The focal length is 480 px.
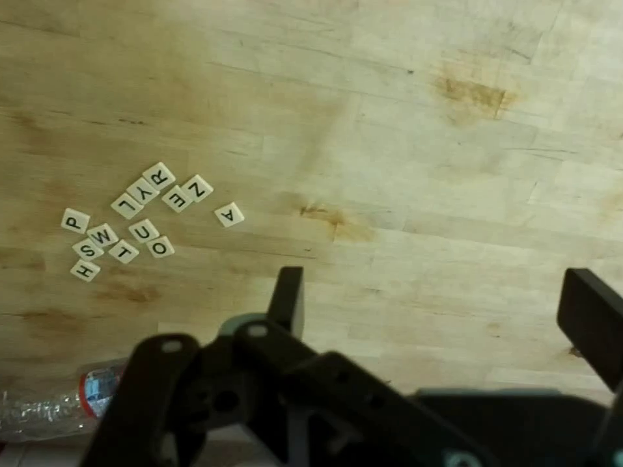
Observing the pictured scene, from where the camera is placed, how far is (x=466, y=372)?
21.03 inches

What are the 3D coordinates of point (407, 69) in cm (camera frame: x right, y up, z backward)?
(7.0, 12.0, -34.8)

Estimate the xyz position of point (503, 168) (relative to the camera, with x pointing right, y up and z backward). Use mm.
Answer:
(161, 55, -392)

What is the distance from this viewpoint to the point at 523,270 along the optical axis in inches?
17.85

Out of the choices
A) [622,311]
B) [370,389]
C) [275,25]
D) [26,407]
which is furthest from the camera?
[26,407]

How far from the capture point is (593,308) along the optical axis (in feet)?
0.441

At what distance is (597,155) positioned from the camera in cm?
38.7

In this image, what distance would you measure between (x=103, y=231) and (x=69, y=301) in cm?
9.2

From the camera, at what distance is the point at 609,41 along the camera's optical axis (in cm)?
33.7

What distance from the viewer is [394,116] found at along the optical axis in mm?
369

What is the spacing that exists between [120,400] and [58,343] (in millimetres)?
453

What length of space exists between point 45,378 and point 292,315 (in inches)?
19.18

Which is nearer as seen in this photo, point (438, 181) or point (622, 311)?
point (622, 311)

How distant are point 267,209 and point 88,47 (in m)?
0.173

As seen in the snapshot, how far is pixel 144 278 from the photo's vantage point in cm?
44.6

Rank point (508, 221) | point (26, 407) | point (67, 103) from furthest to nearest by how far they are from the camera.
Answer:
point (26, 407), point (508, 221), point (67, 103)

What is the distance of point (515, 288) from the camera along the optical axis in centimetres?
46.6

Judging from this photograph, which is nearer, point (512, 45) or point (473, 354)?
point (512, 45)

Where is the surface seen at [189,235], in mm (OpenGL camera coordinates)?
(-105, -1, -423)

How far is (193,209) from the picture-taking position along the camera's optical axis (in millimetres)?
409

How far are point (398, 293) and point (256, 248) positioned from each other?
14.8cm

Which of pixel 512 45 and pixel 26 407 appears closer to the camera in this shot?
pixel 512 45

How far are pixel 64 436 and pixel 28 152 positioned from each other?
30.8 cm
